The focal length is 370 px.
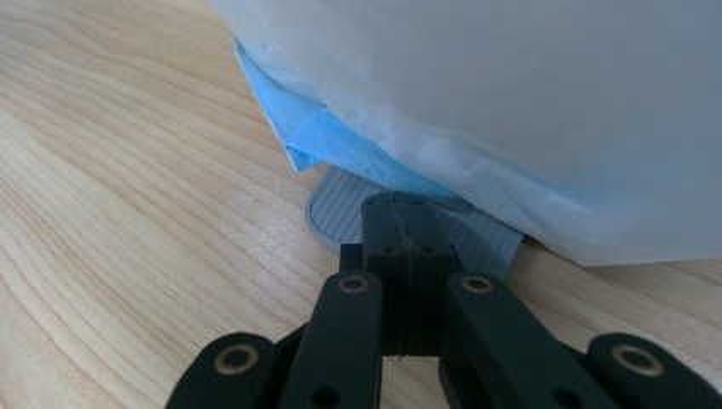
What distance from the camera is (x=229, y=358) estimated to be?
0.184ft

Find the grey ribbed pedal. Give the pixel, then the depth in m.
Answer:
(336, 208), 0.126 m

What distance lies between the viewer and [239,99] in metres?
0.186

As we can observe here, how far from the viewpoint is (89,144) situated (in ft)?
0.588

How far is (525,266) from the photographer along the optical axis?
4.65 inches

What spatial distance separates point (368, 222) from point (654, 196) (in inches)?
2.24

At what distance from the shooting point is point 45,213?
15.5 cm

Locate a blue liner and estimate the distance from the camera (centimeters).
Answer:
(341, 140), 10.8 centimeters

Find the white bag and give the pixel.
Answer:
(511, 103)

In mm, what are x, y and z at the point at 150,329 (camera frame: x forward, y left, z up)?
(119, 68, -41)

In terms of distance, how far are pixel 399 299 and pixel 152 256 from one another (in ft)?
0.338

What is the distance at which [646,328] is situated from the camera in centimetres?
10.3

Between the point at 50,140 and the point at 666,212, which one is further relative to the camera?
the point at 50,140

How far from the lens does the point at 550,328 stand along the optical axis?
0.106m

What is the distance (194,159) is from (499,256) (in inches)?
5.19

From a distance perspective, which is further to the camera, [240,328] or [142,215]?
[142,215]

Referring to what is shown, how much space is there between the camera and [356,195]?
0.421 ft

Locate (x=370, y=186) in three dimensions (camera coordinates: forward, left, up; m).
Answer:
(0.130, -0.003, 0.006)

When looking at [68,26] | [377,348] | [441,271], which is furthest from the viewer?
[68,26]

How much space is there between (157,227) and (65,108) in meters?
0.117
